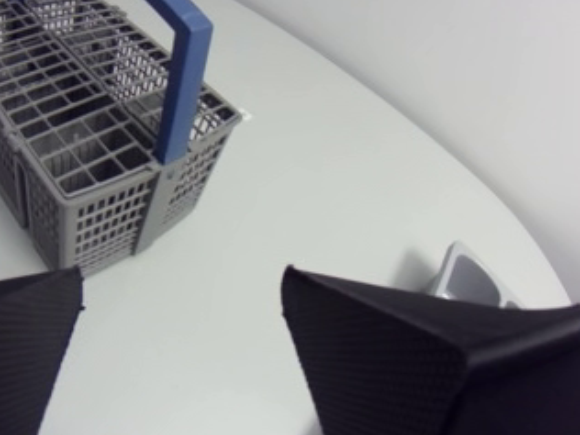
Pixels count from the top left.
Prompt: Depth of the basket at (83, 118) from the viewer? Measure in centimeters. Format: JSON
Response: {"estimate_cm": 22.1}

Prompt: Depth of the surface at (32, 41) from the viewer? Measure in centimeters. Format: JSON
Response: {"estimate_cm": 25.1}

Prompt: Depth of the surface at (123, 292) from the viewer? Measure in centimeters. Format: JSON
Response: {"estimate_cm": 30.1}

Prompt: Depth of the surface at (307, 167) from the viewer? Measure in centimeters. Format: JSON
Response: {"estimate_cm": 48.0}

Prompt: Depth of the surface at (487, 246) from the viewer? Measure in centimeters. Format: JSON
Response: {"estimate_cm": 55.7}

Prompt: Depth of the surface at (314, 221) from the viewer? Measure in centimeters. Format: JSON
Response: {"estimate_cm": 43.6}

